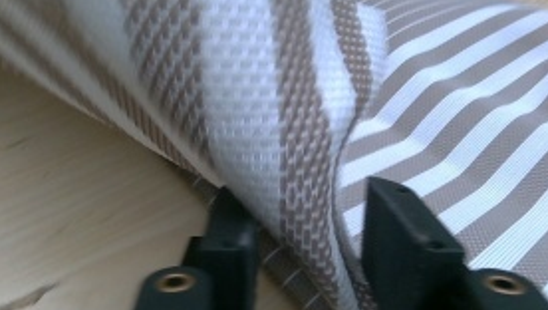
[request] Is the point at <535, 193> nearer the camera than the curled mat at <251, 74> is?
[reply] no
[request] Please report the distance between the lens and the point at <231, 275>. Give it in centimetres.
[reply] Estimated at 7.8 cm.
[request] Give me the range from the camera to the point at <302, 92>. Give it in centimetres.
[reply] Its depth is about 9.7 cm.
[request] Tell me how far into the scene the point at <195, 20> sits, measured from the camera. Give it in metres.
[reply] I'd say 0.092 m.
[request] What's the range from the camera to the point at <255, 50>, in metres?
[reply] 0.094 m.
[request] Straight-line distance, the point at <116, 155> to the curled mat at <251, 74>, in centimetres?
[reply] roughly 14.3 cm
